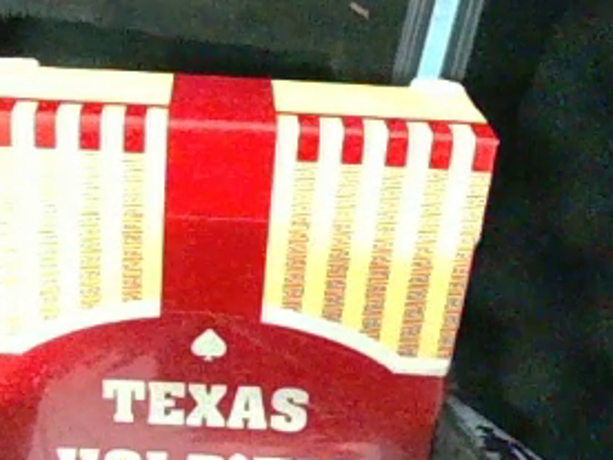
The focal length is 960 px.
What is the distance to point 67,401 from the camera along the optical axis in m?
0.124

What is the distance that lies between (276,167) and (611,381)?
0.092 metres

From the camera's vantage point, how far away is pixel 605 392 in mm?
177

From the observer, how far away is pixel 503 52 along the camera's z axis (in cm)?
17.5

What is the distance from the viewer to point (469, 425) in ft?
0.410

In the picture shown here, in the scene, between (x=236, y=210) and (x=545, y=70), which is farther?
(x=545, y=70)

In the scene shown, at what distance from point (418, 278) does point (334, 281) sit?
10mm

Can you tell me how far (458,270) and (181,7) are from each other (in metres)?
0.064

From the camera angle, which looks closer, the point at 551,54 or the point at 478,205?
the point at 478,205

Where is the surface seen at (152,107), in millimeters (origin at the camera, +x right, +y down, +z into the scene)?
(-18, -14, 112)

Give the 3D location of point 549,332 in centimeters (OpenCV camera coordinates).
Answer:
(4.5, 1.9, 18.3)

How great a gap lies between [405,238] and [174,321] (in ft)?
0.100

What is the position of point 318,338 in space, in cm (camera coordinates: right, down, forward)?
(0.1, 1.4, 12.3)

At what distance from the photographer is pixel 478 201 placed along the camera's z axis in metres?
0.117

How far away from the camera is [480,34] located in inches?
6.73

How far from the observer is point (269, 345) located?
12.3cm

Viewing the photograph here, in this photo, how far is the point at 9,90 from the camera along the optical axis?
113 mm

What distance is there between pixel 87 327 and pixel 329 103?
0.041m

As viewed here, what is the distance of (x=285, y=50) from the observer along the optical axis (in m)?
0.164

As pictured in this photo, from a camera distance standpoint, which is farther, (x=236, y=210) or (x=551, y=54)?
(x=551, y=54)
